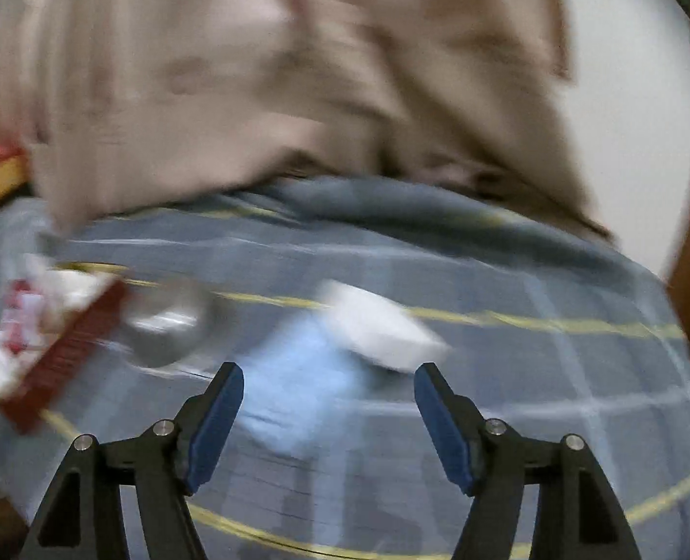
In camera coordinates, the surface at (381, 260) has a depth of 37.1 centimetres.
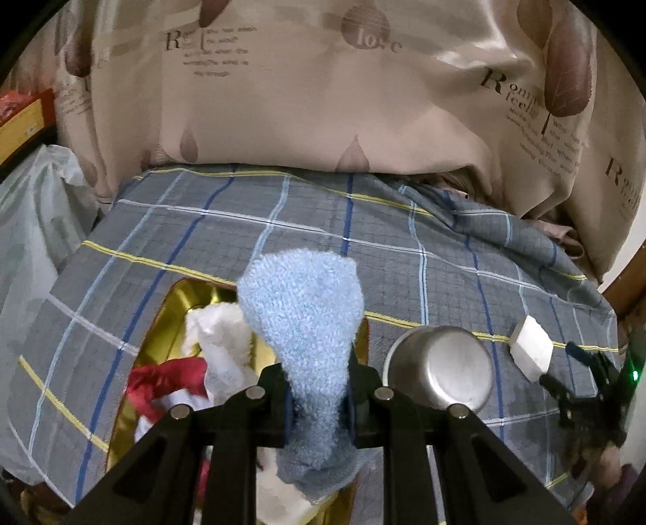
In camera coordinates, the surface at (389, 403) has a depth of 7.2 centimetres.
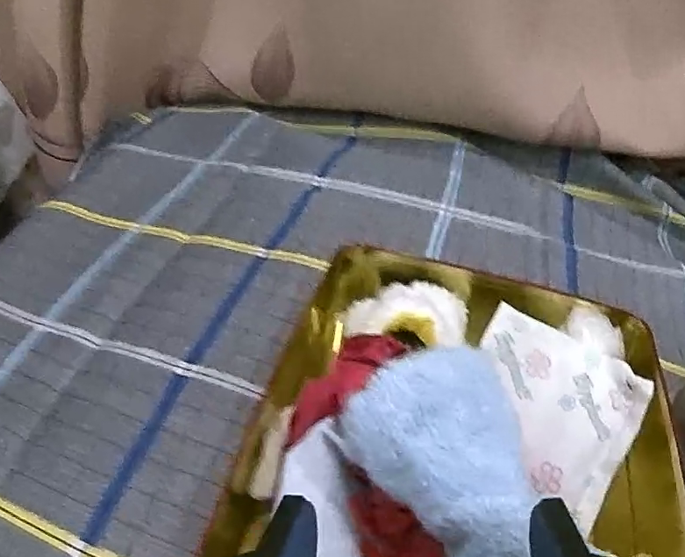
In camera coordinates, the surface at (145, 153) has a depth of 47.1 centimetres.
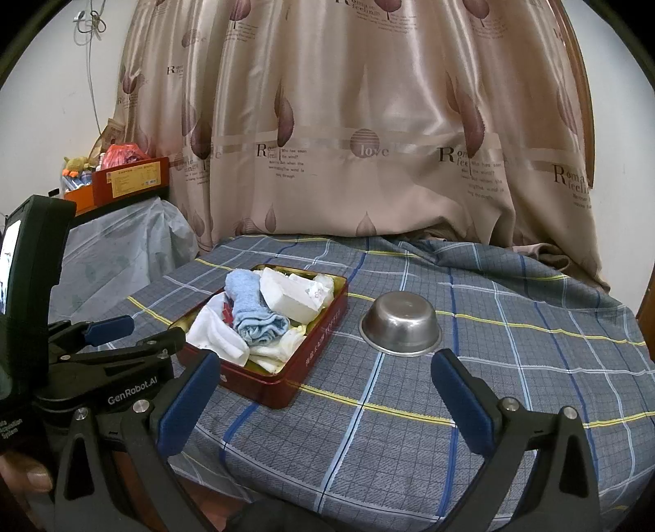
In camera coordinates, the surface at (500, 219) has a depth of 43.9 centimetres.
